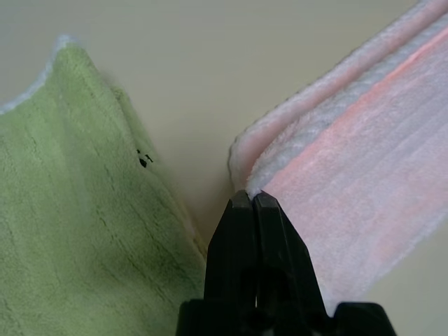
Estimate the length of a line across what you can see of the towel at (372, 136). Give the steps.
Actual span ~ 12.7 cm
Edge pixels: (326, 74), (438, 224)
Apparent span = sqrt((438 - 326)**2 + (224 - 74)**2) = 187 px
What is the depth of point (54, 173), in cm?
14.9
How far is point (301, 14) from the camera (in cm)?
23.1
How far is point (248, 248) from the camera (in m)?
0.080
